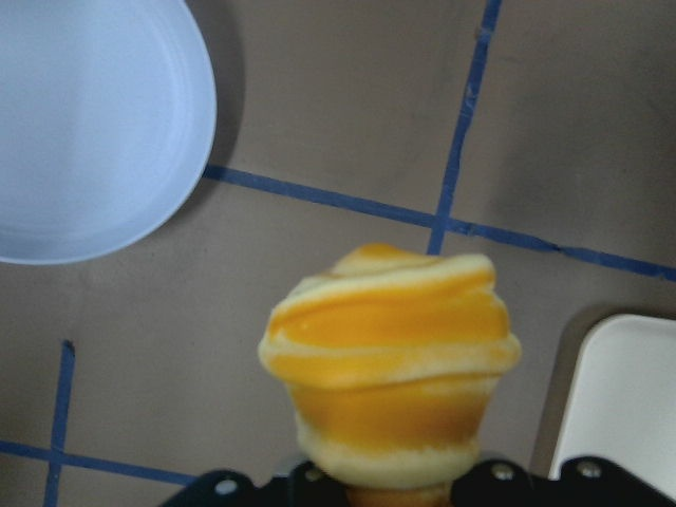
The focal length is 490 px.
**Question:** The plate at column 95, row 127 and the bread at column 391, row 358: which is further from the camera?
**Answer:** plate

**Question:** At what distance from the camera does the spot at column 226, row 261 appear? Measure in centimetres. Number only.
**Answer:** 35

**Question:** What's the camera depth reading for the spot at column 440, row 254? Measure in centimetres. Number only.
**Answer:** 36

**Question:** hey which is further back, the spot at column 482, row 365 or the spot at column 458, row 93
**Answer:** spot at column 458, row 93

